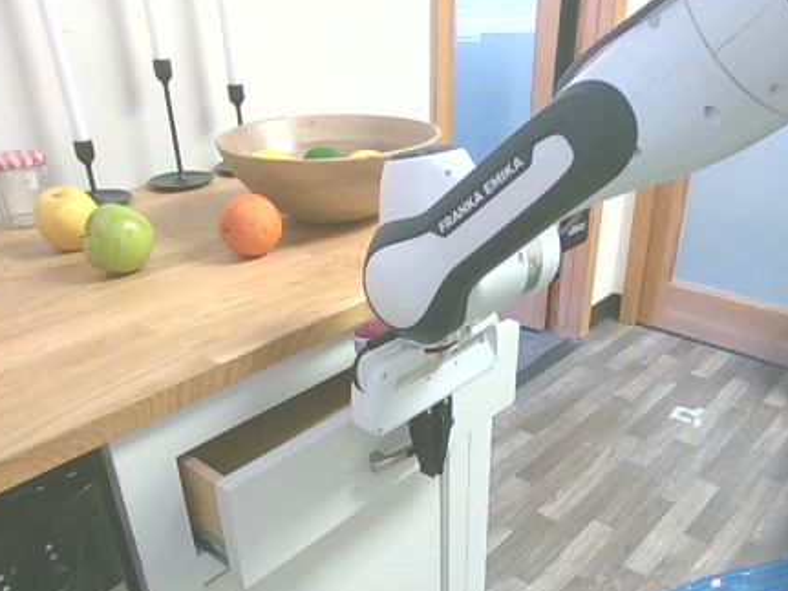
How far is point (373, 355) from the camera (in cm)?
67.8
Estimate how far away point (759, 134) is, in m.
0.43
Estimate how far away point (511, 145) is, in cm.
46.4
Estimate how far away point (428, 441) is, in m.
0.77
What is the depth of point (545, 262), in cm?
60.4
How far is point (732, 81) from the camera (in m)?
0.40
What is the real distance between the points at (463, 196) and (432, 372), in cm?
26.4
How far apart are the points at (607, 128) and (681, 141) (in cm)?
4.5
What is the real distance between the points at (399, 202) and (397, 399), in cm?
18.9
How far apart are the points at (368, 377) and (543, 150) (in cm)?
29.2
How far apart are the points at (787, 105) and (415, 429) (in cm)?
46.8
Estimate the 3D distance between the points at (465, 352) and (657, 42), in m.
0.39
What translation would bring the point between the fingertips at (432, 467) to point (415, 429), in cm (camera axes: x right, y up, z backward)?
-1.9, 4.6, 3.6
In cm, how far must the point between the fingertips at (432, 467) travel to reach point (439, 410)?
7.7
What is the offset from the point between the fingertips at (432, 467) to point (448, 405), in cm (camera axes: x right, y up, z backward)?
1.7, 7.1, 3.0
